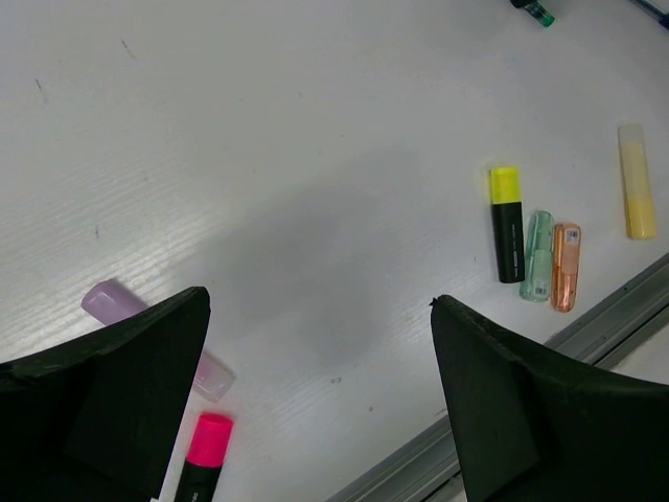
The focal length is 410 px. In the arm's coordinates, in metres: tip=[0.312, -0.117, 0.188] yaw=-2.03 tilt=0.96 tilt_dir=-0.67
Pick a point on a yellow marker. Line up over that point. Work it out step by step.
Yellow marker: pixel (640, 209)
Where the gripper would land: (264, 287)
Error right in the image: about 0.373 m
Error up in the image: about 0.076 m
Image right, in the arm's axes = (cos(yaw), sin(yaw)) = (cos(-2.03), sin(-2.03)) = (-0.443, -0.896)
Image up, in the arm's axes = (-sin(yaw), cos(yaw)) = (0.896, -0.443)
Move = error right * image right + error up * image up = 0.373 * (-0.443, -0.896) + 0.076 * (0.896, -0.443) = (-0.097, -0.368) m
Goal = tip + move = (0.312, -0.117) + (-0.097, -0.368) = (0.215, -0.485) m
Distance to move = sqrt((-0.097)^2 + (-0.368)^2) = 0.381 m
Lined up before the move (within 0.02 m)? 0.381 >= 0.02, so no
